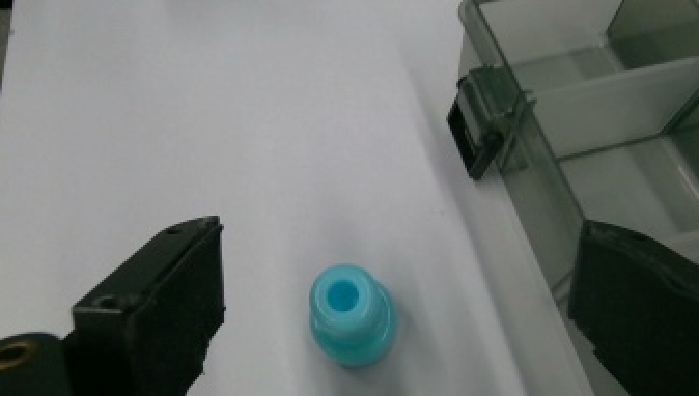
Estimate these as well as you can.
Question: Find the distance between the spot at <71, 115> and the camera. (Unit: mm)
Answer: 195 mm.

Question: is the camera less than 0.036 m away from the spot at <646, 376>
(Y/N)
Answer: N.

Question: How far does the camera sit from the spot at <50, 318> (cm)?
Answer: 15.4 cm.

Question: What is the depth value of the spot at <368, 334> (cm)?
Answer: 12.3 cm.

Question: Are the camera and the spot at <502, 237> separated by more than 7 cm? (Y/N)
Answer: Y.

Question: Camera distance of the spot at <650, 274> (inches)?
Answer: 2.8 in.

